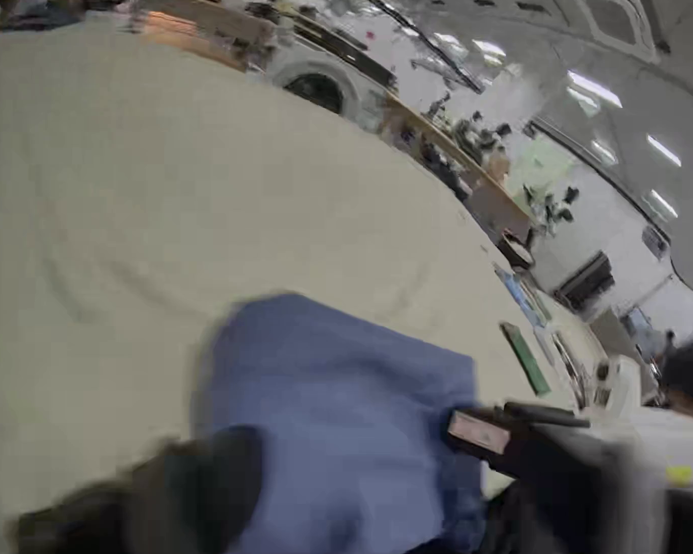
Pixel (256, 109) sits 553 millimetres from the camera.
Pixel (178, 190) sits 263 millimetres from the camera.
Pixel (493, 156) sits 2293 millimetres from the camera.
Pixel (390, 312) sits 330 millimetres from the camera.
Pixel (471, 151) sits 2086 millimetres from the camera.
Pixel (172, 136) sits 315 millimetres from the camera.
